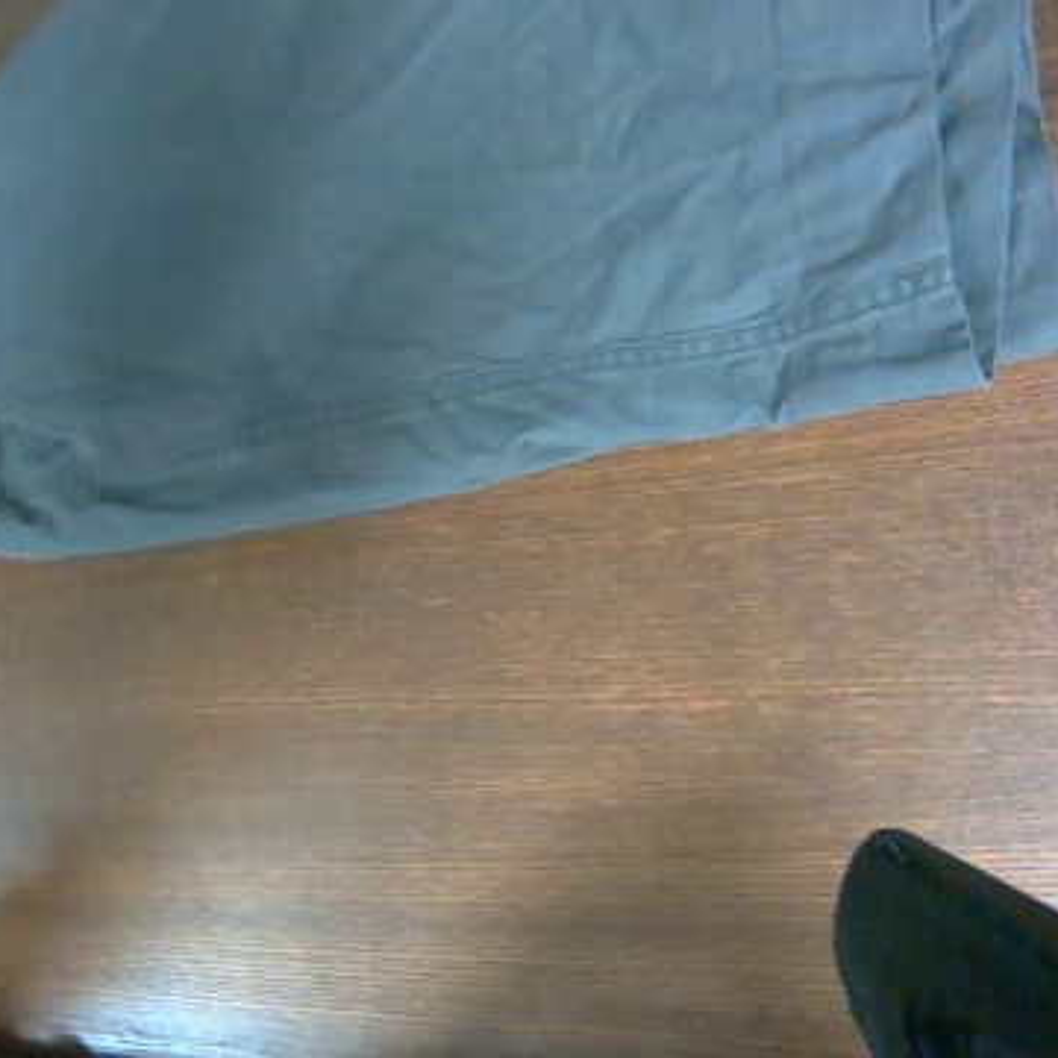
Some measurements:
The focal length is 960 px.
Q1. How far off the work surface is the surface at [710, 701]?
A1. about 0 mm

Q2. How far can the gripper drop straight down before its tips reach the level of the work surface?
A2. about 259 mm

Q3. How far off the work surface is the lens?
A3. about 349 mm

